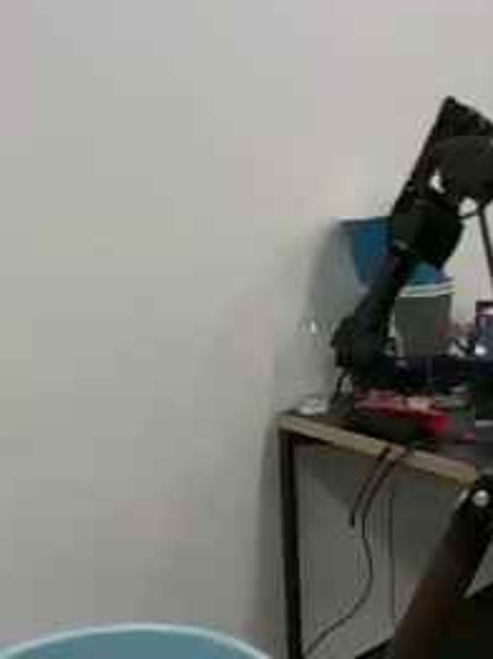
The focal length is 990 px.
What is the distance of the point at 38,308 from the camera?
163.1 cm

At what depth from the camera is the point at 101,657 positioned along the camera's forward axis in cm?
46.1

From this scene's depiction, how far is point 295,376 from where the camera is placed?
78.84 inches

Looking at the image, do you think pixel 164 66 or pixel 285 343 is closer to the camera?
pixel 164 66

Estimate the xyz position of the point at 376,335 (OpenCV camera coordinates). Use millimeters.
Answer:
(128, 8, 977)

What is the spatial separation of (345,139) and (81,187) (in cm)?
59.4

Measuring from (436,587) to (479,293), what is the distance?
149.3 centimetres

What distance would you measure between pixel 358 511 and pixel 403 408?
0.392 meters

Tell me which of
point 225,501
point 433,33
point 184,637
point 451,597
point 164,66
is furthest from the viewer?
point 433,33

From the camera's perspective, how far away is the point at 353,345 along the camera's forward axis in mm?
976

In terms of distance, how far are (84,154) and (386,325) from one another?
0.828m

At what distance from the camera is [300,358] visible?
2001 millimetres

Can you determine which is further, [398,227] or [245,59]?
[245,59]

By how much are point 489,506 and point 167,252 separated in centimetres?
102.4

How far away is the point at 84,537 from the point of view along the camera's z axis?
5.689 ft

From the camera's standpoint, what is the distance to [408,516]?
2.249 metres

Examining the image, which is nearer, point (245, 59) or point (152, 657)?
point (152, 657)

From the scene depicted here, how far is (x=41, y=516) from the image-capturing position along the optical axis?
167.4 cm

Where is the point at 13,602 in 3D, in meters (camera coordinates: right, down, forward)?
(-0.396, 0.464, 1.660)

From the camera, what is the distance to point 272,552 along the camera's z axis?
2026mm

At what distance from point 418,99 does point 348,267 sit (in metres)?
0.388

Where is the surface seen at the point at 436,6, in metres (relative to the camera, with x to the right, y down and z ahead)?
(0.393, -0.659, 2.114)

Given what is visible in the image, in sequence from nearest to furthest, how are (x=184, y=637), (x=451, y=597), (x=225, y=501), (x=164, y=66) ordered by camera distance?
(x=184, y=637), (x=451, y=597), (x=164, y=66), (x=225, y=501)
